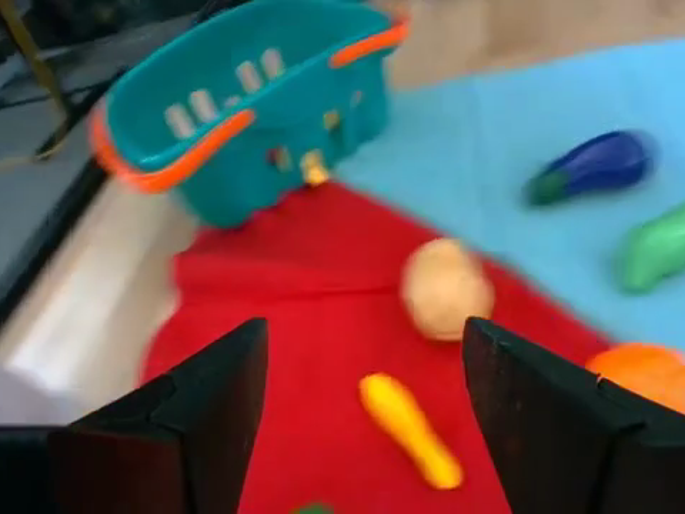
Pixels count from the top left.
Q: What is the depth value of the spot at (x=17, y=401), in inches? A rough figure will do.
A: About 8 in
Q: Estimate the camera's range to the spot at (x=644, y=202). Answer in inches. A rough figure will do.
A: About 11 in
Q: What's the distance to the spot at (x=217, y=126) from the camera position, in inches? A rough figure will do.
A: About 11 in
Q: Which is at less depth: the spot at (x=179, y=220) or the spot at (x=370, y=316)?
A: The spot at (x=370, y=316)
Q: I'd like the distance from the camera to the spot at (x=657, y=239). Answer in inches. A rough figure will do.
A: About 9 in
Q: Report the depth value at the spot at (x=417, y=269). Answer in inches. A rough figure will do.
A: About 10 in
